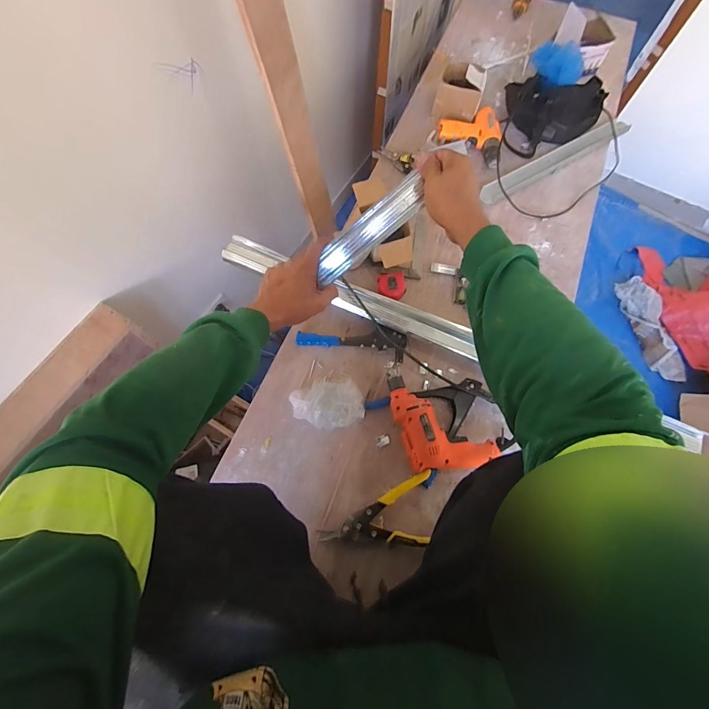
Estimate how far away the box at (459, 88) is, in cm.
102.1
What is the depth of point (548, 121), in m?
0.942
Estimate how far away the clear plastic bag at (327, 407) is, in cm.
75.0
